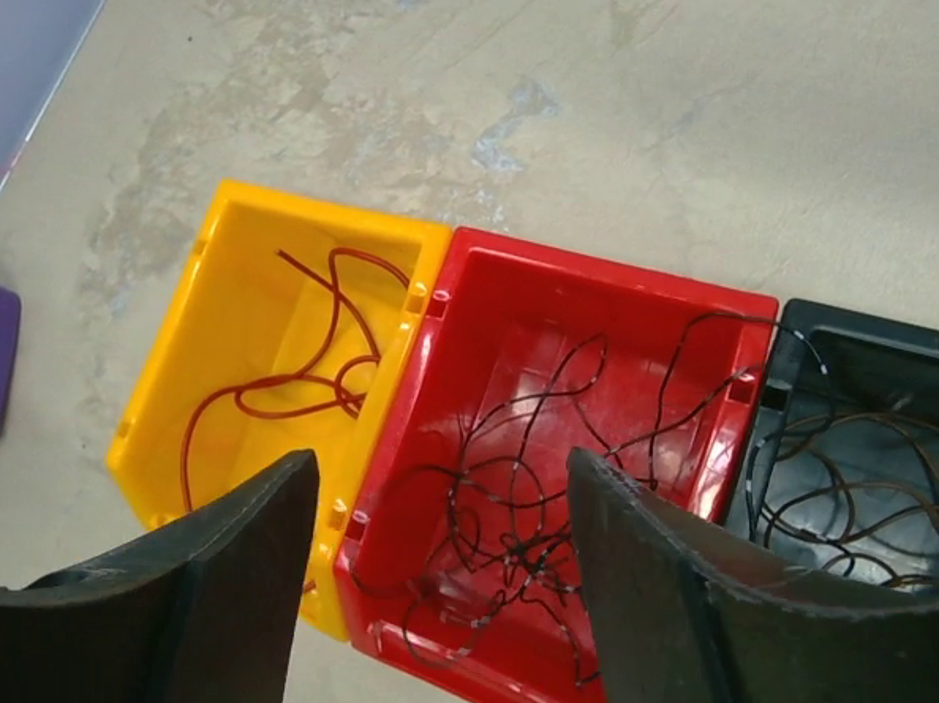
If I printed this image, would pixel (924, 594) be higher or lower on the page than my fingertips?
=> lower
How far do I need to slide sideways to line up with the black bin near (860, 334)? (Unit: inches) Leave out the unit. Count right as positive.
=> +5.2
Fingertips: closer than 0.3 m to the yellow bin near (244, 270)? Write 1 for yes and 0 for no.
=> 1
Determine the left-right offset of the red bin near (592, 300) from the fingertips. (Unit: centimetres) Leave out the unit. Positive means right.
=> +5.8
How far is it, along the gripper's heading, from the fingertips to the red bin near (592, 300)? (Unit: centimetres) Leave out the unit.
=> 9.8
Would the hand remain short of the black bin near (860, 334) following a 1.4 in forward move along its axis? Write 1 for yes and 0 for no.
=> 1
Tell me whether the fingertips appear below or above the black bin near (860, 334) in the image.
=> below
